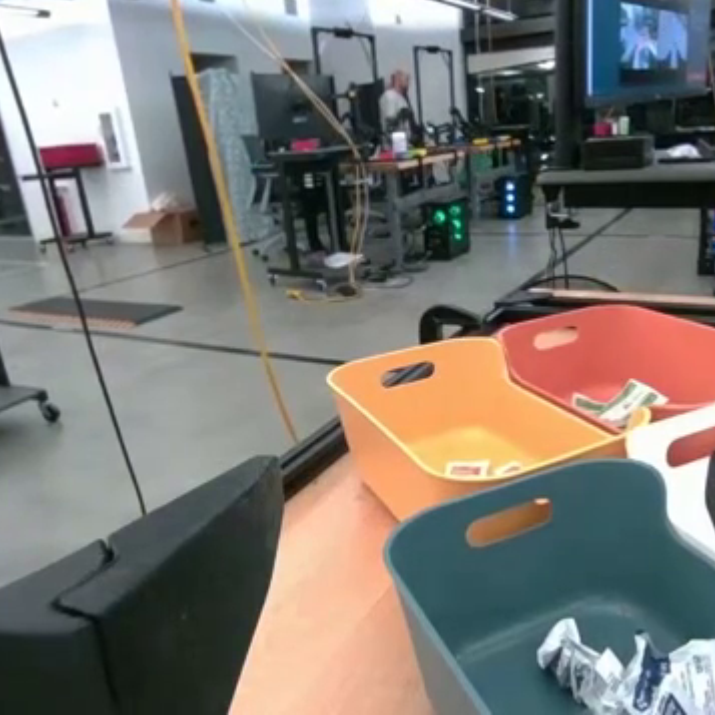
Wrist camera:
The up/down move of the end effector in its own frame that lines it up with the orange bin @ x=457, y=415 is 16.7 cm down.
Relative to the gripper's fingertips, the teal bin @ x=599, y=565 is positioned 7.8 cm to the right, 16.0 cm down and 18.5 cm forward.
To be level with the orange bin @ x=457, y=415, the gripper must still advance 38.7 cm.
